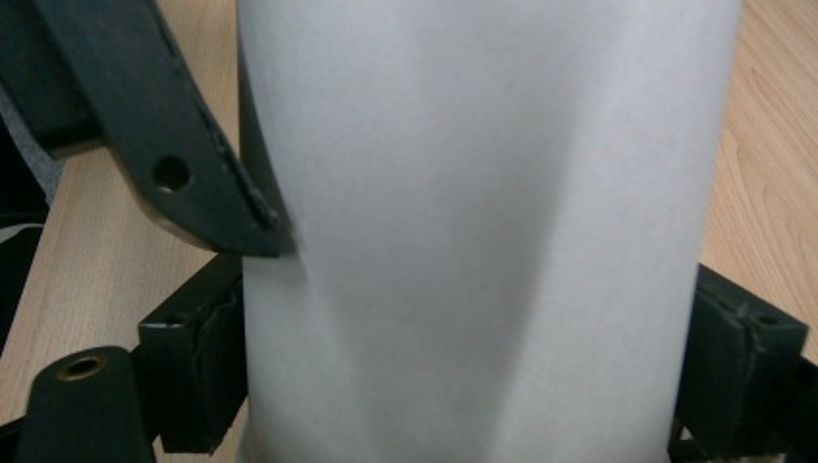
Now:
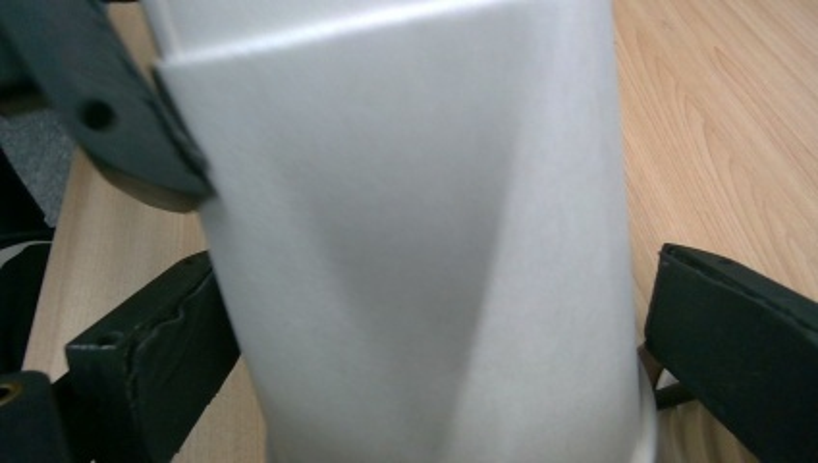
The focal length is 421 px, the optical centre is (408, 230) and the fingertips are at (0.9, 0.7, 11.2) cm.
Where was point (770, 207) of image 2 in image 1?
[806, 241]
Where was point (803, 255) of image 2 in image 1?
out of view
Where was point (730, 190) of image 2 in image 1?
[763, 220]
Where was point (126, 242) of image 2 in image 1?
[121, 235]
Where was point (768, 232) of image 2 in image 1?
[803, 267]
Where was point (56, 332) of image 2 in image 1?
[38, 330]
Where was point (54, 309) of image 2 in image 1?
[38, 305]
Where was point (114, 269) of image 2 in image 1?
[106, 264]
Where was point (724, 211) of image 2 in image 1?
[757, 243]
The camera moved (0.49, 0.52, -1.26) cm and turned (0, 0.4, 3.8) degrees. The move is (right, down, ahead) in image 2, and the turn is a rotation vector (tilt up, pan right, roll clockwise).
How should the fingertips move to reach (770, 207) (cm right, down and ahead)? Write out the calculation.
Same point in image 1: (806, 241)
Lens distortion: small
Without the rotation = (806, 241) rotated by (0, -0.4, -3.8) degrees = (800, 215)
Shift in x = 800 - 770 = 30 px
Pixels from centre = 800 - 408 = 392 px
Depth = (focal length × move right - pixels from centre × move ahead) / shift = (421 × 0.49 - 392 × (-1.26)) / 30 = (206.29 - (-493.92)) / 30 = 700.21 / 30 = 23.3 cm
Right of the camera ≈ 20.3 cm
Down from the camera ≈ -1.3 cm
From the fingertips = (right, down, depth) - fingertips = (20.3, -1.3, 23.3) - (0.9, 0.7, 11.2) = (19.4, -2.0, 12.1) cm
Between the fingers? no
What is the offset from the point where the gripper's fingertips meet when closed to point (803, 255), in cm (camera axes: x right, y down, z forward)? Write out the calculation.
Same point in image 1: out of view, so can't triangulate
Estimated depth ≈ 21.9 cm
Right of the camera ≈ 20.8 cm
Down from the camera ≈ 1.3 cm
From the fingertips = (right, down, depth) - fingertips = (20.8, 1.3, 21.9) - (0.9, 0.7, 11.2) = (19.9, 0.6, 10.7) cm
Between the fingers? no
